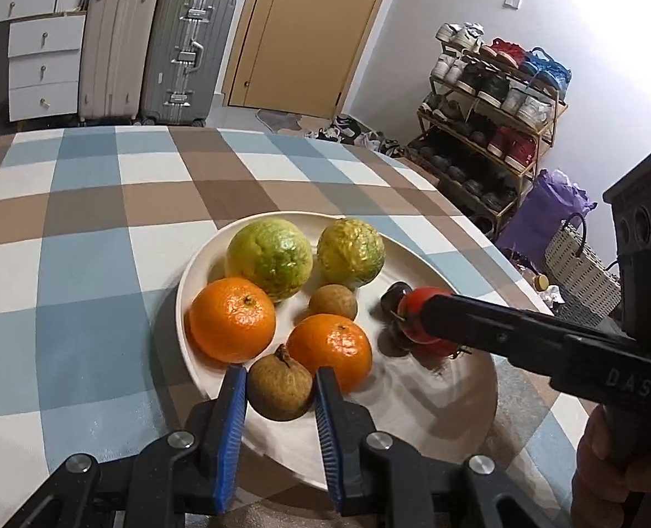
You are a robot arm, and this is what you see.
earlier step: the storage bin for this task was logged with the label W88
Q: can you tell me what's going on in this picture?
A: a gripper is reaching toward a plate of mixed fruit on a checked tablecloth, with another black tool coming in from the right and a shoe rack, suitcases and a door in the background.
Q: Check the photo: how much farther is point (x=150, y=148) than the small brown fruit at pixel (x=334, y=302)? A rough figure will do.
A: 14 centimeters
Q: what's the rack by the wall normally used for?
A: storing shoes
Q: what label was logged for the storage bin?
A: the storage bin was logged with the label W88.
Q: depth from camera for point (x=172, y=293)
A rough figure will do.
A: 22 centimeters
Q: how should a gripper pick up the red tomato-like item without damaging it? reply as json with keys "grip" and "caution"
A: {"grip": "close gently around its sides", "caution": "soft skin can split, so use low force"}
